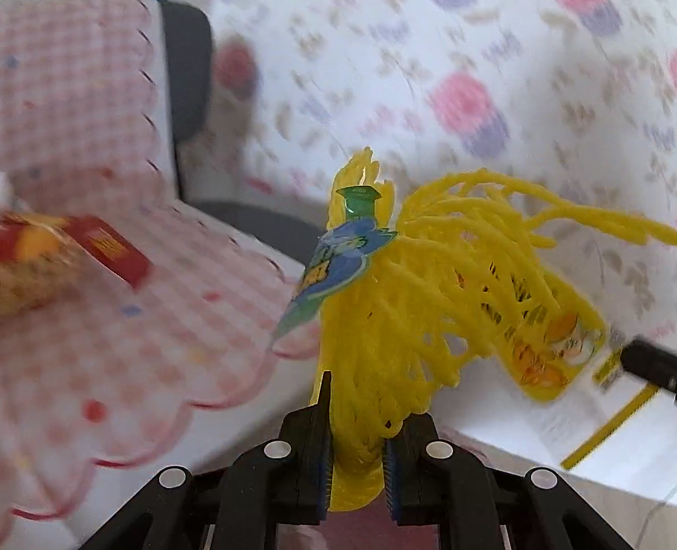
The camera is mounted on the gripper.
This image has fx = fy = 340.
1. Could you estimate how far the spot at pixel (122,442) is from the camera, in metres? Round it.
approximately 0.16 metres
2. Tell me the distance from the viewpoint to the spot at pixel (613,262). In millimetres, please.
approximately 465 millimetres
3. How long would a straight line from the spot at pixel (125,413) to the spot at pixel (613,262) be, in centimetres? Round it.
approximately 69 centimetres
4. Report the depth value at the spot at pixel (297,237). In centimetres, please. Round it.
approximately 41 centimetres
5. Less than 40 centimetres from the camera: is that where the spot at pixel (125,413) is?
yes
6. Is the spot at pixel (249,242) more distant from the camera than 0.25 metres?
yes
